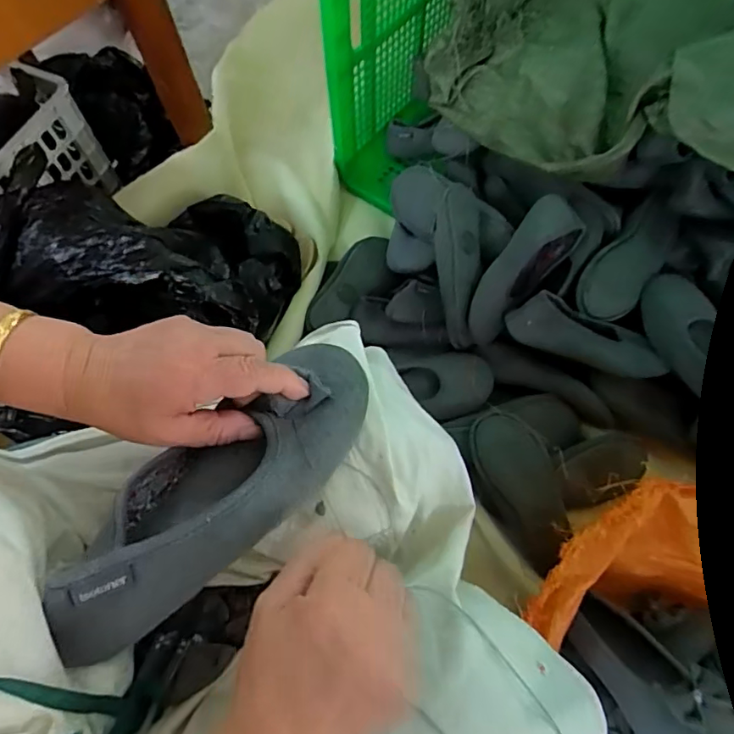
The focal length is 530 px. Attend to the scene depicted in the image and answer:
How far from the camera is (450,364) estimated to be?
2.579ft

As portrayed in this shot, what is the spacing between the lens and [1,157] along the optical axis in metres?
0.757

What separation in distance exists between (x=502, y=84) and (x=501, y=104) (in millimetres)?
38

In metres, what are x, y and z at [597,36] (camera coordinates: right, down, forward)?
(0.372, -0.533, 0.862)

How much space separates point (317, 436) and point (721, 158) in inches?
27.50

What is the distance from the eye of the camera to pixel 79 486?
37.5 cm

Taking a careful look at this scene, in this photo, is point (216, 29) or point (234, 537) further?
point (216, 29)

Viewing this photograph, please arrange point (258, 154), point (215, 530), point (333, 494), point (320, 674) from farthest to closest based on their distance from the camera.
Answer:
point (258, 154), point (333, 494), point (215, 530), point (320, 674)

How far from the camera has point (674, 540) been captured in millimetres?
589

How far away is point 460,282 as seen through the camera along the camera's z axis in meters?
0.811

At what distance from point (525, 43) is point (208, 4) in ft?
2.338

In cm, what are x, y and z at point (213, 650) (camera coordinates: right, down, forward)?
(-10.2, 18.7, 35.3)

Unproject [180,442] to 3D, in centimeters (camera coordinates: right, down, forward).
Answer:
(-11.7, 4.7, 33.6)

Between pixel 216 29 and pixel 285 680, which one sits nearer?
pixel 285 680

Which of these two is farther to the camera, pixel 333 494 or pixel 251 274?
pixel 251 274

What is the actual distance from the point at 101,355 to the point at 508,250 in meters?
0.619

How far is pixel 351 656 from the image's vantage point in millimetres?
246

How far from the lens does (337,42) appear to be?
78.0 centimetres

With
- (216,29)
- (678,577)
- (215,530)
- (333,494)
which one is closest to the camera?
(215,530)

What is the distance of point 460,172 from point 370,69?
22.5 cm

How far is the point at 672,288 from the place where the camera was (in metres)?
0.774

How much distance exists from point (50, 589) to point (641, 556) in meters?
0.594

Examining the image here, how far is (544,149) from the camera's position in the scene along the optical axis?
0.823m
